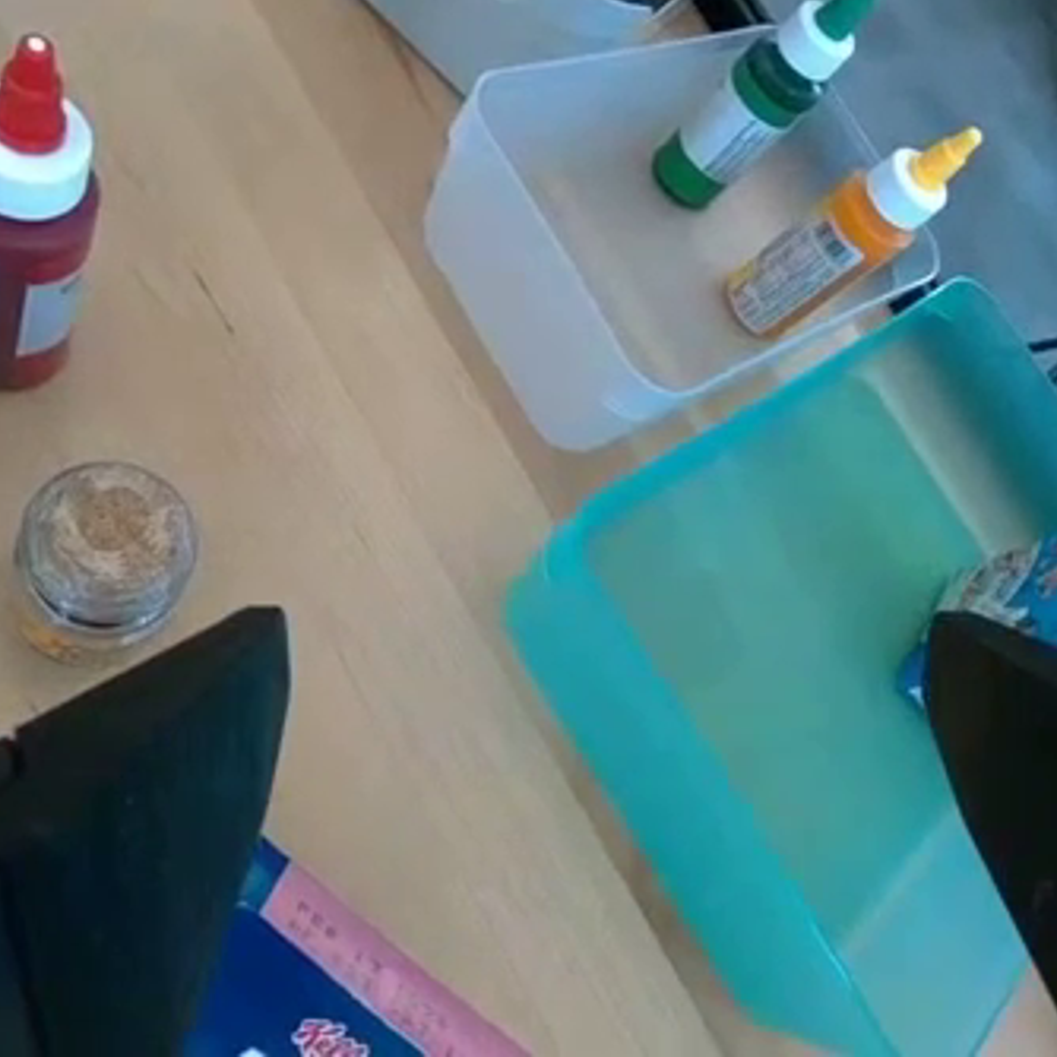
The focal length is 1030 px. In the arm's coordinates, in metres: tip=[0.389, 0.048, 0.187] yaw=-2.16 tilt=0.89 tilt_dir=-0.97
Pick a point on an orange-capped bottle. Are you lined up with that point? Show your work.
Orange-capped bottle: at (843, 251)
Where the gripper would land if lowered straight down: (238, 844)
Offset right in the picture ≈ 0.193 m
Offset up in the picture ≈ 0.222 m
Picture right, in the arm's axes = (cos(yaw), sin(yaw)) = (cos(-2.16), sin(-2.16)) = (-0.556, -0.831)
Picture up, in the arm's axes = (-sin(yaw), cos(yaw)) = (0.831, -0.556)
Move = offset right × picture right + offset up × picture up = 0.193 × (-0.556, -0.831) + 0.222 × (0.831, -0.556) = (0.077, -0.284) m
Goal = tip + move = (0.389, 0.048) + (0.077, -0.284) = (0.466, -0.236) m
Distance to move = √(0.077² + (-0.284)²) = 0.294 m
Lined up (within 0.02 m)? 0.294 ≥ 0.02, so no
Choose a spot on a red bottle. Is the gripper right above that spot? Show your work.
Red bottle: at (14, 219)
Where the gripper would land if lowered straight down: (238, 844)
Offset right in the picture ≈ -0.081 m
Offset up in the picture ≈ 0.119 m
Picture right, in the arm's axes = (cos(yaw), sin(yaw)) = (cos(-2.16), sin(-2.16)) = (-0.556, -0.831)
Picture up, in the arm's axes = (-sin(yaw), cos(yaw)) = (0.831, -0.556)
Move = offset right × picture right + offset up × picture up = -0.081 × (-0.556, -0.831) + 0.119 × (0.831, -0.556) = (0.144, 0.001) m
Goal = tip + move = (0.389, 0.048) + (0.144, 0.001) = (0.533, 0.049) m
Distance to move = √(0.144² + 0.001²) = 0.144 m
Lined up (within 0.02 m)? 0.144 ≥ 0.02, so no
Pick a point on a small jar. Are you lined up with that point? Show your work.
Small jar: at (106, 552)
Where the gripper would land if lowered straight down: (238, 844)
Offset right in the picture ≈ -0.048 m
Offset up in the picture ≈ 0.054 m
Picture right, in the arm's axes = (cos(yaw), sin(yaw)) = (cos(-2.16), sin(-2.16)) = (-0.556, -0.831)
Picture up, in the arm's axes = (-sin(yaw), cos(yaw)) = (0.831, -0.556)
Move = offset right × picture right + offset up × picture up = -0.048 × (-0.556, -0.831) + 0.054 × (0.831, -0.556) = (0.072, 0.010) m
Goal = tip + move = (0.389, 0.048) + (0.072, 0.010) = (0.461, 0.058) m
Distance to move = √(0.072² + 0.010²) = 0.073 m
Lined up (within 0.02 m)? 0.073 ≥ 0.02, so no
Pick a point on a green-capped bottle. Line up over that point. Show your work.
Green-capped bottle: at (764, 93)
Where the gripper would land if lowered straight down: (238, 844)
Offset right in the picture ≈ 0.158 m
Offset up in the picture ≈ 0.282 m
Picture right, in the arm's axes = (cos(yaw), sin(yaw)) = (cos(-2.16), sin(-2.16)) = (-0.556, -0.831)
Picture up, in the arm's axes = (-sin(yaw), cos(yaw)) = (0.831, -0.556)
Move = offset right × picture right + offset up × picture up = 0.158 × (-0.556, -0.831) + 0.282 × (0.831, -0.556) = (0.146, -0.288) m
Goal = tip + move = (0.389, 0.048) + (0.146, -0.288) = (0.535, -0.240) m
Distance to move = √(0.146² + (-0.288)²) = 0.323 m
Lined up before moving (within 0.02 m)? 0.323 ≥ 0.02, so no
